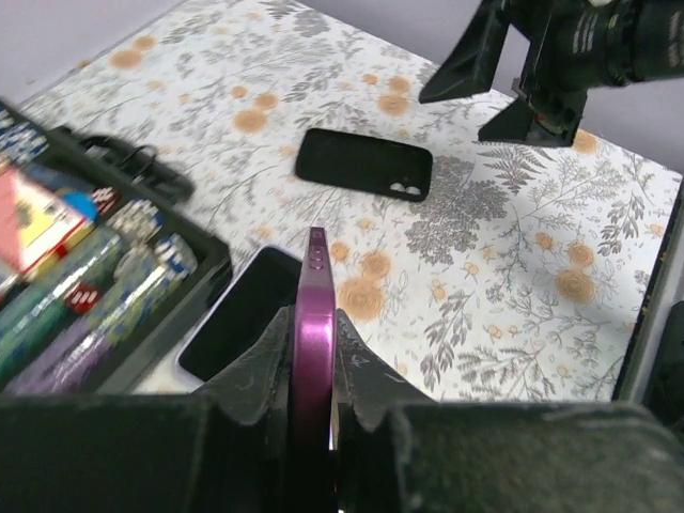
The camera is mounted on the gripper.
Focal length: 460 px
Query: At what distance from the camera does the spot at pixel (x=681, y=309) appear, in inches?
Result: Somewhere near 18.0 inches.
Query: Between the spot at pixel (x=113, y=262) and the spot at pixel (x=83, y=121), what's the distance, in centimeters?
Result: Around 25.7 centimeters.
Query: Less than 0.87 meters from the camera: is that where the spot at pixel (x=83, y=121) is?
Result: yes
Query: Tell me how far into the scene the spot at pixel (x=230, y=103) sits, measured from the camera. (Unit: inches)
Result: It's roughly 22.3 inches from the lens.
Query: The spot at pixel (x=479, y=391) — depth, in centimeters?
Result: Maybe 40.6 centimeters.
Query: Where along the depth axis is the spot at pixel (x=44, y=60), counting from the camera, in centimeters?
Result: About 55.4 centimeters from the camera.
